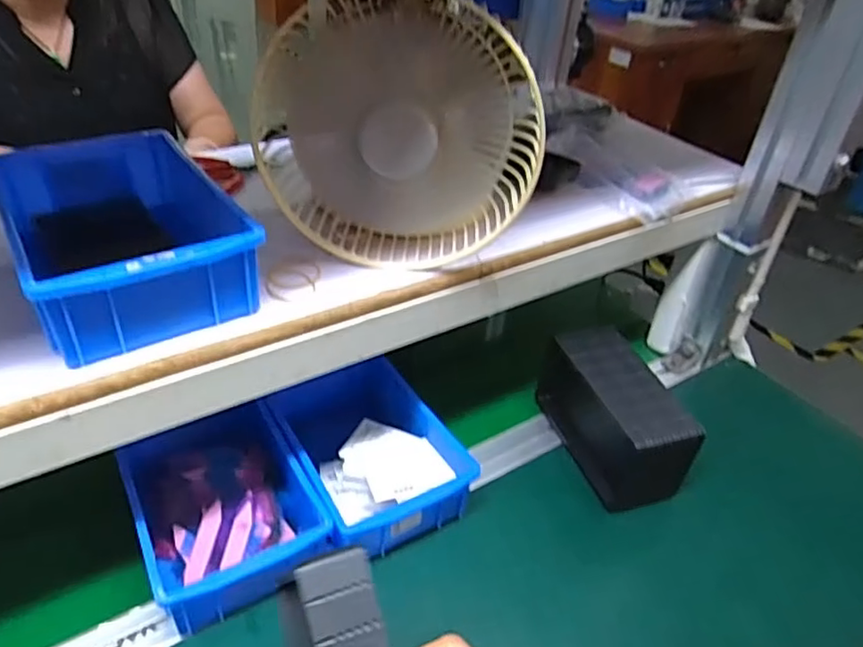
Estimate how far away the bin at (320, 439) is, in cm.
59.9
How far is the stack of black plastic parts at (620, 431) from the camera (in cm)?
63.6
